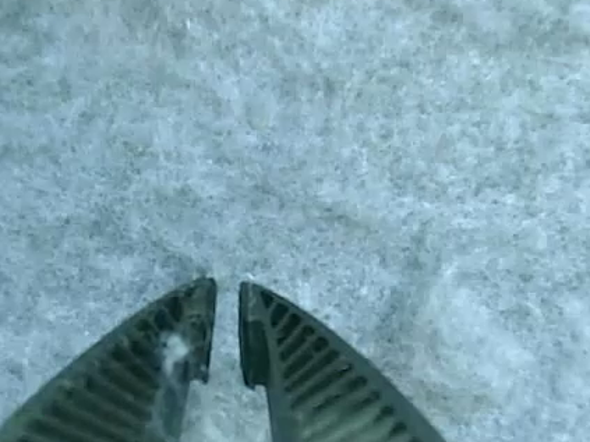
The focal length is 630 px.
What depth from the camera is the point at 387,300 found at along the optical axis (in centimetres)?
13.7

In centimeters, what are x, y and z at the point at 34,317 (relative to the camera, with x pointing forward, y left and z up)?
(13.1, 5.4, -2.0)

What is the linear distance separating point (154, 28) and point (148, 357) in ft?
0.24

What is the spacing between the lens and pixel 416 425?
0.09 metres

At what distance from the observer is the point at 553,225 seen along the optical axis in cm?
14.1

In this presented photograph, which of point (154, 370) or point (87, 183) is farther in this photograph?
point (87, 183)

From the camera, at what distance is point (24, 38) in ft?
0.44

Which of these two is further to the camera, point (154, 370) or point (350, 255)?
point (350, 255)

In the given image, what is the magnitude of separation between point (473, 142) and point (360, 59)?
0.03m

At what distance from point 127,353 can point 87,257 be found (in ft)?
0.12

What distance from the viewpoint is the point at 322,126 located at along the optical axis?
13.9 cm

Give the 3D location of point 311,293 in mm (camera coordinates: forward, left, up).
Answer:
(136, -4, -15)

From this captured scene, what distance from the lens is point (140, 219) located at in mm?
134

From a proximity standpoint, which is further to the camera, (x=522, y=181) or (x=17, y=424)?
(x=522, y=181)

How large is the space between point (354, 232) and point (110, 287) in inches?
2.10

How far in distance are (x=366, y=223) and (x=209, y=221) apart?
0.03 m

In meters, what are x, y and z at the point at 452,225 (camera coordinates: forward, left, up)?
(0.139, -0.034, -0.001)

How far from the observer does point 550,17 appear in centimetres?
14.5

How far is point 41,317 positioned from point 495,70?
11.3cm

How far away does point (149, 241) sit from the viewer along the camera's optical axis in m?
0.13

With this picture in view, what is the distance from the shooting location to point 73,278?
0.434 ft
